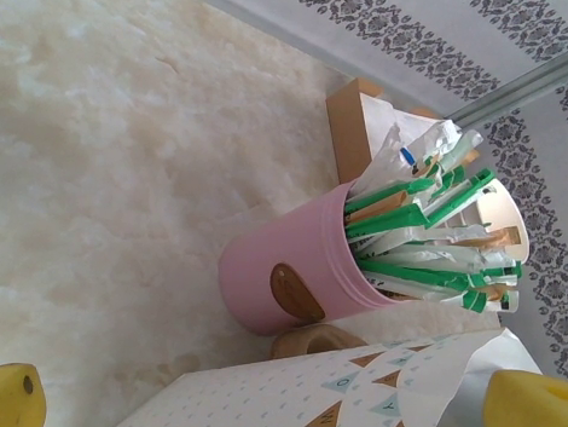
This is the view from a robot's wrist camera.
Q: Depth of the surface at (405, 347) from the viewer (metres)? Leave out the unit.
A: 0.216
Q: Which one is deeper in the image, the surface at (358, 38) or the surface at (134, 287)?
A: surface at (358, 38)
Q: What's the depth to the surface at (120, 373) (metres)? Leave out the unit.
A: 0.353
Q: Next, the distance between the surface at (358, 38) and the surface at (485, 24). Report lengths in metres. Leave out the unit.
A: 0.196
